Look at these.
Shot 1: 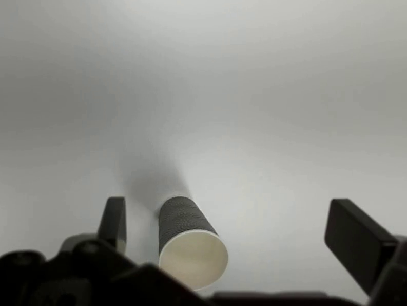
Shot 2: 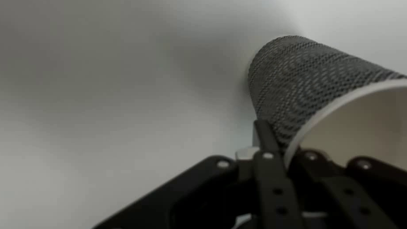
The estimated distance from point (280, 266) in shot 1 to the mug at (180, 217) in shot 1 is 27 cm.
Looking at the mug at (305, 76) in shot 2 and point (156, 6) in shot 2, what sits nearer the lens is the mug at (305, 76) in shot 2.
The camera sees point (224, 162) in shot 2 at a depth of 12 cm.
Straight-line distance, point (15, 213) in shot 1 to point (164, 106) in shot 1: 27 cm.
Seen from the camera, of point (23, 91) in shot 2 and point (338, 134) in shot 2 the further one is point (23, 91) in shot 2.
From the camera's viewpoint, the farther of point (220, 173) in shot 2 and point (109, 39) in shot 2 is point (109, 39) in shot 2.
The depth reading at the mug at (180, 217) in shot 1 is 48 cm.
